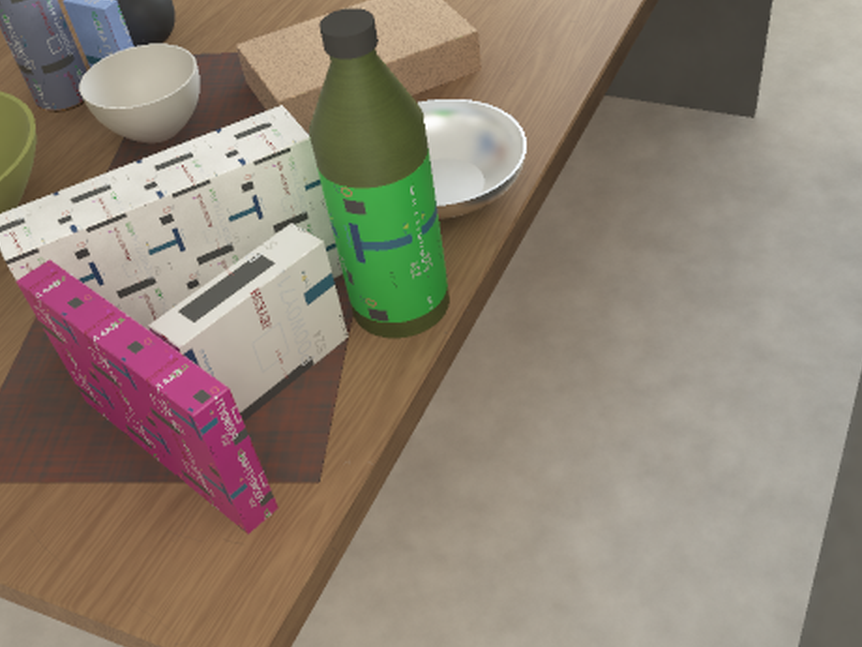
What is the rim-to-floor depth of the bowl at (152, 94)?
5.0 centimeters

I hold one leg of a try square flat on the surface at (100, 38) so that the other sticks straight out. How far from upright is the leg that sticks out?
90 deg

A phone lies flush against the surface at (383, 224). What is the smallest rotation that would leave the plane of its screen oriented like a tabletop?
90 deg

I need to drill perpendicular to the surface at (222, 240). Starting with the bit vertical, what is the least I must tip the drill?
90 deg

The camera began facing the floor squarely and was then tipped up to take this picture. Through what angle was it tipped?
46 deg

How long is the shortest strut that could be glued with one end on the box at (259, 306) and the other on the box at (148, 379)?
1.1 centimeters

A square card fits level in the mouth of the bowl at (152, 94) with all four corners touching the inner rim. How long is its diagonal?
9.4 centimeters

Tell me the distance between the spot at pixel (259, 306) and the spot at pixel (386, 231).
8.9 centimeters

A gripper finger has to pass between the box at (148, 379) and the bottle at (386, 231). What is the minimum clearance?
13.6 centimeters

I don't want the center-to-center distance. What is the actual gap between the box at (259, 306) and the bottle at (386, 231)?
1.2 centimeters

